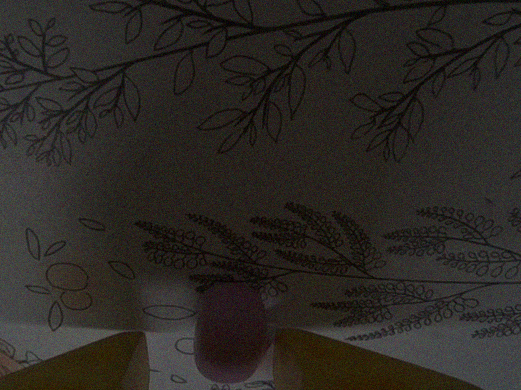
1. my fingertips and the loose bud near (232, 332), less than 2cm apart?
yes
